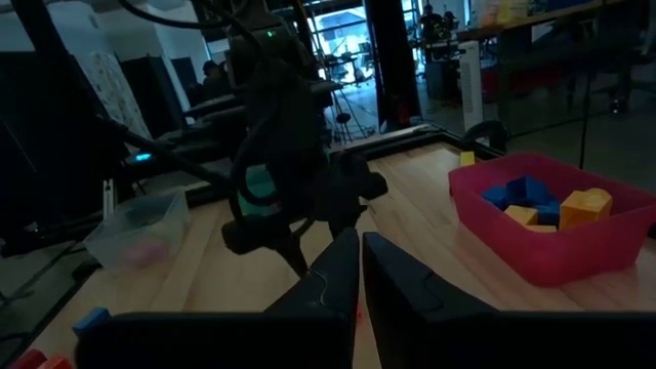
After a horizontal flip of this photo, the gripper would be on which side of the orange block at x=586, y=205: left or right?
right
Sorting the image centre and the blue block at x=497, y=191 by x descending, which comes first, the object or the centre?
the object
